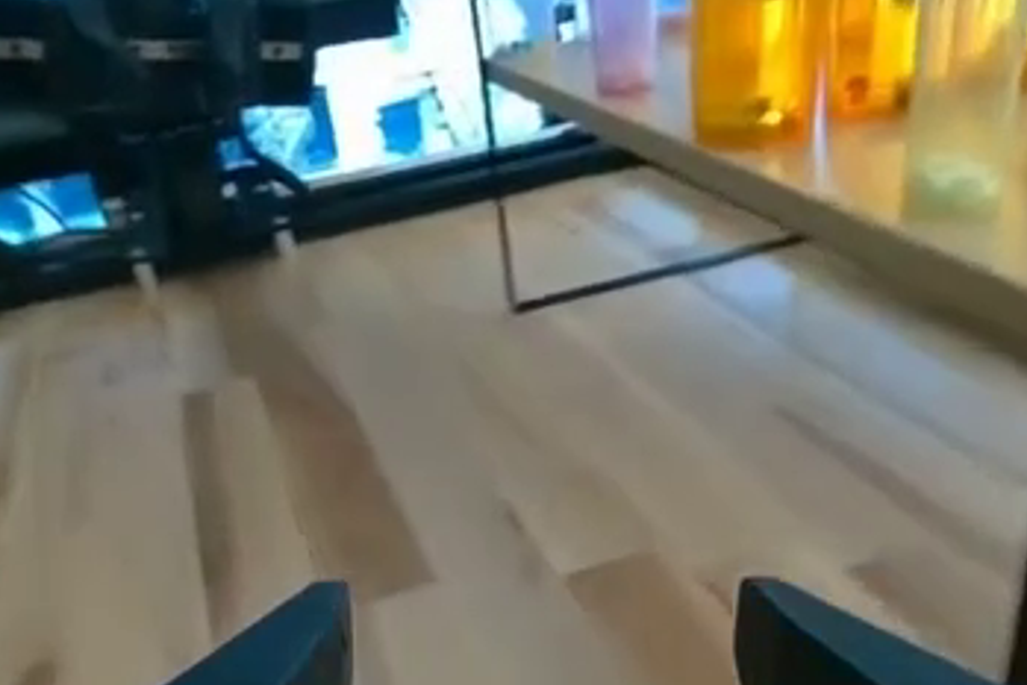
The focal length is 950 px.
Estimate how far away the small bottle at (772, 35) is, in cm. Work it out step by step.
Actual span ≈ 4.1 cm
Edges: (690, 35), (825, 35)
Apparent span = 825 − 690 = 135 px
Depth = focal length × actual span / apparent span = 950 × 4.1 / 135 = 28.9 cm
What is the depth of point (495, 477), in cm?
42.7
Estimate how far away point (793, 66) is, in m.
0.29
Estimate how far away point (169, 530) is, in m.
0.42
